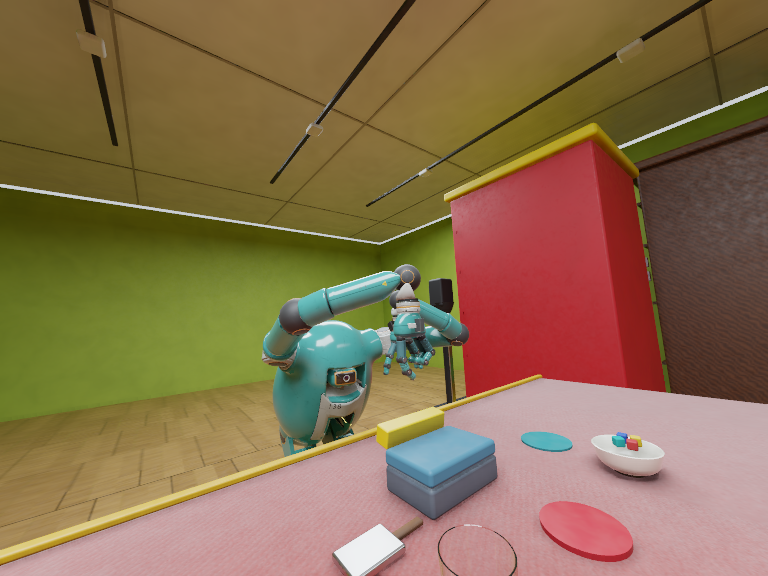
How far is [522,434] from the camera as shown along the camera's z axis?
2.715 ft

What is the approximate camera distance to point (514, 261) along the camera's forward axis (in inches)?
107.20

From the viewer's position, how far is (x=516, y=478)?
23.89 inches

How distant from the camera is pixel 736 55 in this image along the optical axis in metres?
2.763

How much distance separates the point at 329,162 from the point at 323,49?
1.774m

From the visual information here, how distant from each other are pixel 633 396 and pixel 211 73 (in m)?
3.807

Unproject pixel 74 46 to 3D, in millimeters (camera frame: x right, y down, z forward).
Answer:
(-2497, -1948, 2350)

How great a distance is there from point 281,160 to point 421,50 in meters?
2.384

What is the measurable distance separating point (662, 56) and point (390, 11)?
2616 millimetres

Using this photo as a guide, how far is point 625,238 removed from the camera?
2.514 m

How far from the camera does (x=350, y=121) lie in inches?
133.49

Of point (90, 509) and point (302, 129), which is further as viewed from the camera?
point (302, 129)

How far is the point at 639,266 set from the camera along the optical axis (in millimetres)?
2701

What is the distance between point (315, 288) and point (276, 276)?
3.222ft

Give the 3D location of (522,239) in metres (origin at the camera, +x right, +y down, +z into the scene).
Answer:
(1.269, -0.444, 2.669)

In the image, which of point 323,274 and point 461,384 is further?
point 323,274

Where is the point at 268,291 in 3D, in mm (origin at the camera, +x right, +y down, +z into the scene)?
(-2586, 78, 6522)

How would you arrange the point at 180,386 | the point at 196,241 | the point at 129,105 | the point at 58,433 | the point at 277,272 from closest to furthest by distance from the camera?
the point at 129,105, the point at 58,433, the point at 180,386, the point at 196,241, the point at 277,272

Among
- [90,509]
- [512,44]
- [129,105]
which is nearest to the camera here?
[90,509]

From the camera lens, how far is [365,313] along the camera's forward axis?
26.393 ft

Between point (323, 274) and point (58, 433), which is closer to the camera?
point (58, 433)

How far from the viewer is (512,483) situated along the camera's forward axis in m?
0.590

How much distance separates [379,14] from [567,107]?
7.930 feet
